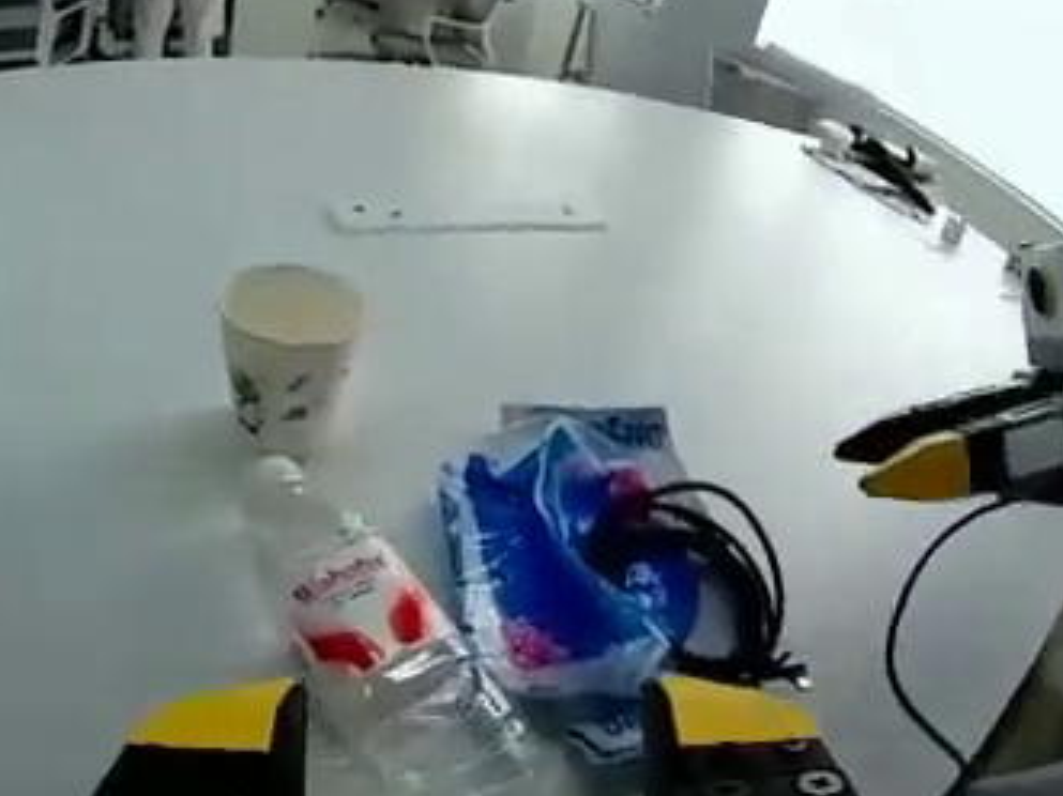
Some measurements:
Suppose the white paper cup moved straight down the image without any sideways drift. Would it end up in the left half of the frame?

yes

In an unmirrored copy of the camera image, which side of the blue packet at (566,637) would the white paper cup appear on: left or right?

left

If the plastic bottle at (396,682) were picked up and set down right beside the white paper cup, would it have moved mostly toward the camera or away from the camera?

away from the camera

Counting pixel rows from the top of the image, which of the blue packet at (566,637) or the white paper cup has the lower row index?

the white paper cup

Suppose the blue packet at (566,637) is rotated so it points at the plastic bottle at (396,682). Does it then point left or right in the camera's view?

left

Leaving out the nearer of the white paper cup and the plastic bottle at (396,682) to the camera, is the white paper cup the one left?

yes

